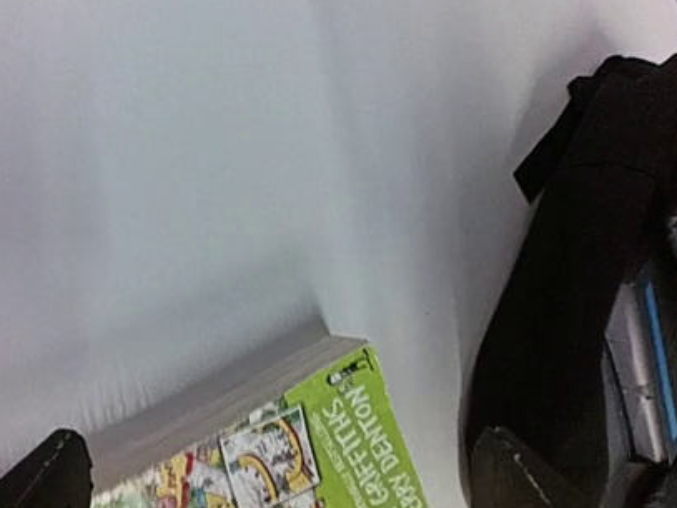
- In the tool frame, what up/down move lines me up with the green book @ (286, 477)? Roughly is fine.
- Move the gripper 12 cm down.
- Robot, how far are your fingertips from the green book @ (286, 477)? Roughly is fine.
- The green book @ (286, 477) is 14 cm away.
